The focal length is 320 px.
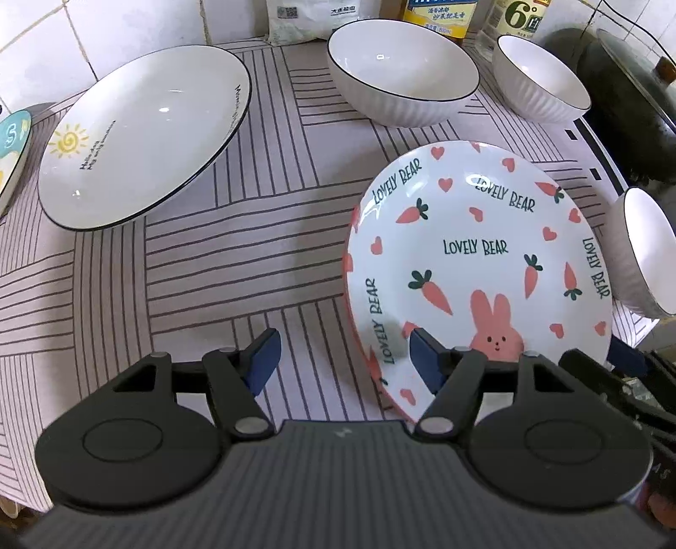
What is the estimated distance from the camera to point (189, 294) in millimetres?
193

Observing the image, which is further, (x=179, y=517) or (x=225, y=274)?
(x=225, y=274)

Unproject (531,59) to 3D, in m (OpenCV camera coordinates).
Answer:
(0.232, -0.255, 0.264)

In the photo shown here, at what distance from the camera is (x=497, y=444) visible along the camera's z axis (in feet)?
0.17

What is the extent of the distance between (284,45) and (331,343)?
0.31 meters

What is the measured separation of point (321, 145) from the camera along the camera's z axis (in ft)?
0.79

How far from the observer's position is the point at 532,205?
0.708ft

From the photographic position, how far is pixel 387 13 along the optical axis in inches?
11.07

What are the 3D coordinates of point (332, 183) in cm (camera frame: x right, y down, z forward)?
(-0.5, -6.4, 22.9)

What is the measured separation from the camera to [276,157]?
0.23 metres

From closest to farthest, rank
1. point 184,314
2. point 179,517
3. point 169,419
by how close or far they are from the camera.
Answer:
point 179,517 → point 169,419 → point 184,314

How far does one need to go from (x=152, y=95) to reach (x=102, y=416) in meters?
0.29

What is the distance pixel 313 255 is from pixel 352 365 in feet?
0.25

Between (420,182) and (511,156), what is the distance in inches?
3.29

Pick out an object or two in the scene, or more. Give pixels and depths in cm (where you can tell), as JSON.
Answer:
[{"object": "rabbit plate", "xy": [478, 270]}, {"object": "striped mat", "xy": [237, 254], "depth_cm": 20.4}, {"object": "small bowl", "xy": [647, 254]}]

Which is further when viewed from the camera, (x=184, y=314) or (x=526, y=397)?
(x=184, y=314)

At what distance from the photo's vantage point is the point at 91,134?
210mm

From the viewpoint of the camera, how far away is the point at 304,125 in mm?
245
